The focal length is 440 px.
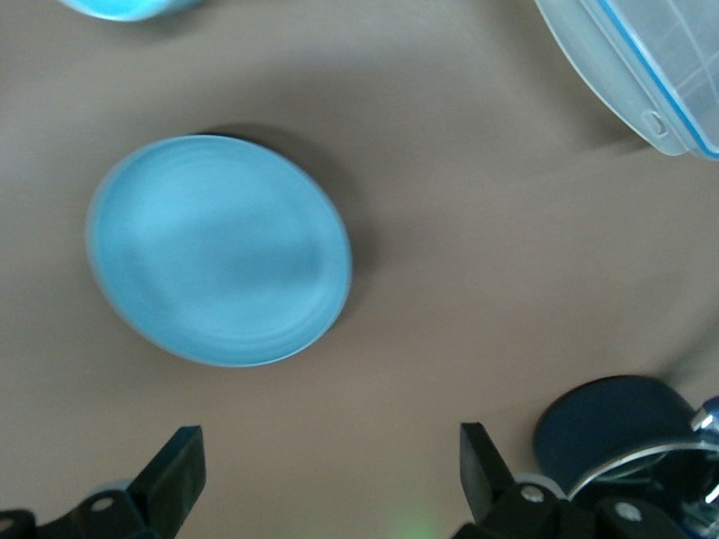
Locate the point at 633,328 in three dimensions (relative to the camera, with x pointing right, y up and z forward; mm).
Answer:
(248, -52, 395)

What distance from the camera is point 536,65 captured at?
296 millimetres

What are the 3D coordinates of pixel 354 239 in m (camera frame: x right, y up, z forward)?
(-0.006, 0.026, 0.357)

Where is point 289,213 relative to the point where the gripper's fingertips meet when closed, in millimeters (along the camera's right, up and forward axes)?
(-47, 105, 182)

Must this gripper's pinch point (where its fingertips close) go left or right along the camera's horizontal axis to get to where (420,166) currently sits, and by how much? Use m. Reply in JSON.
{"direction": "right", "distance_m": 0.055}

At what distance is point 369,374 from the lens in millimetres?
421

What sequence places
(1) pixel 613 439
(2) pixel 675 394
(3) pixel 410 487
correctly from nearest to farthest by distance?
(1) pixel 613 439
(2) pixel 675 394
(3) pixel 410 487

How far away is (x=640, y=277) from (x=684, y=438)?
133mm

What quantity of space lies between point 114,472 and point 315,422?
0.800ft

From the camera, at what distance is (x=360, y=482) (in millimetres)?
492

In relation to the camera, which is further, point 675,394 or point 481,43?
point 675,394

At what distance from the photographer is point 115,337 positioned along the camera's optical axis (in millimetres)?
402

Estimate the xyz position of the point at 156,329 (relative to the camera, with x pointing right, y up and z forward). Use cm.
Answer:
(-17.8, -5.1, 37.5)

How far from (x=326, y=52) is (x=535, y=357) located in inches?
12.61

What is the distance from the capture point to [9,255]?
0.363 m

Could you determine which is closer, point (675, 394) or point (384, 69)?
point (384, 69)

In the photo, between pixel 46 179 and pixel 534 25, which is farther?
pixel 46 179

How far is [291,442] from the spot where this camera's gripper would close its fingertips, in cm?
33.1

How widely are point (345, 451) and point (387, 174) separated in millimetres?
305

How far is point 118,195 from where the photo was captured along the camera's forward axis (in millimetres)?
335

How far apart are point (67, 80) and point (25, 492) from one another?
1.555 ft

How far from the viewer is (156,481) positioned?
0.115 metres

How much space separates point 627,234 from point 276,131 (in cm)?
29.1

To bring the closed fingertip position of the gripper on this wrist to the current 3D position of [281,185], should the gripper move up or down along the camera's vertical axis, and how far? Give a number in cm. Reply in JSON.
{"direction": "up", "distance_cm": 12.6}

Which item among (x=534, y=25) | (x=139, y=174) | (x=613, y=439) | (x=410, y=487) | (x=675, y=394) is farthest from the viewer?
(x=410, y=487)

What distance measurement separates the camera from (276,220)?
1.145ft

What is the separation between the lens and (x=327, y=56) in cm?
29.5
